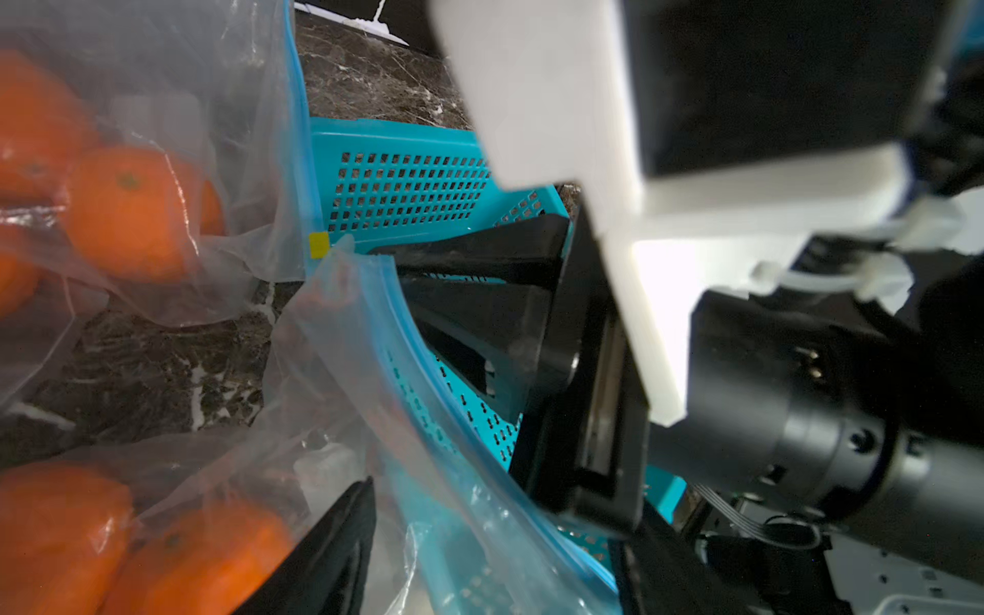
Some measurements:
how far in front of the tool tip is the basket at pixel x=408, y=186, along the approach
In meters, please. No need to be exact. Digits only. 0.26
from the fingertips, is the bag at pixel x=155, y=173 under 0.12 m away no
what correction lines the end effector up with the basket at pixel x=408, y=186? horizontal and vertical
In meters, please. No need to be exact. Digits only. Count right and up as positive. (-0.07, 0.03)
